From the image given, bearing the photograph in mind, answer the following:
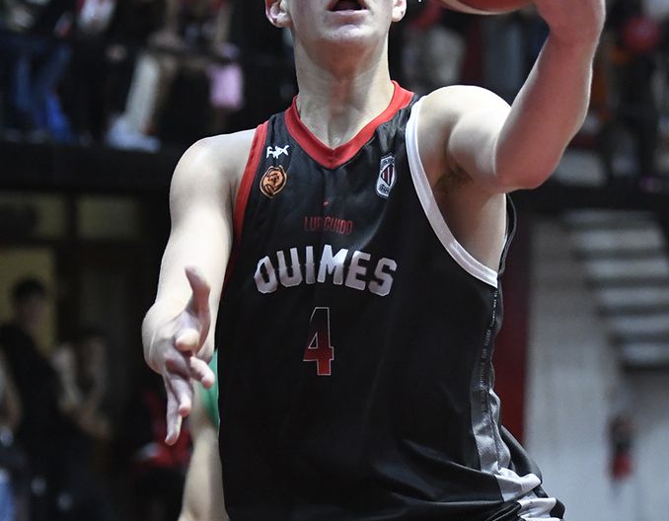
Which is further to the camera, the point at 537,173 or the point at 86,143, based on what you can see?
the point at 86,143

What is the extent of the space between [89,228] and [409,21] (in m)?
2.48

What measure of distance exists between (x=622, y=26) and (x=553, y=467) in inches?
137

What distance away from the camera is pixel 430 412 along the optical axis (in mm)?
3278

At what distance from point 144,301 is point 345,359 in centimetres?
1068

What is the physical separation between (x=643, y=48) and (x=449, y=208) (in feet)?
43.8

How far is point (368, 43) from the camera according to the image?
3.31 meters

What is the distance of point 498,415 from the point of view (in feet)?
11.1

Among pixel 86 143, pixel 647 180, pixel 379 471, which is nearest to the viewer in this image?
pixel 379 471

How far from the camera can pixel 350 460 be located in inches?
129

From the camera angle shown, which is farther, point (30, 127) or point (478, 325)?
point (30, 127)

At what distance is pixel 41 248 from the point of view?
43.7 feet

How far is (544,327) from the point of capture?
16.8m

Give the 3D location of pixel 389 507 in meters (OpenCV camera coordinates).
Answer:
(0.09, 0.38, 3.28)

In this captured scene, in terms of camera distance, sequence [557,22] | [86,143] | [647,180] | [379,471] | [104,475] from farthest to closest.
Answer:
[647,180] → [104,475] → [86,143] → [379,471] → [557,22]

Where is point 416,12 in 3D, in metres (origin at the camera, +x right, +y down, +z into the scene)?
(0.52, -1.57, 13.37)

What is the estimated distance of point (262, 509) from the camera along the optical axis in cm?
337

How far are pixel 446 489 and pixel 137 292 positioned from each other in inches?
424

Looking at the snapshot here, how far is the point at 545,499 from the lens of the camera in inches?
135

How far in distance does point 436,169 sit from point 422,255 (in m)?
0.13

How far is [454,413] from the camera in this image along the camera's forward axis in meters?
3.29

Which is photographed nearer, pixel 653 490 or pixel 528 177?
pixel 528 177

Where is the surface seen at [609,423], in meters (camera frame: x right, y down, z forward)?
(2.27, 1.35, 17.47)
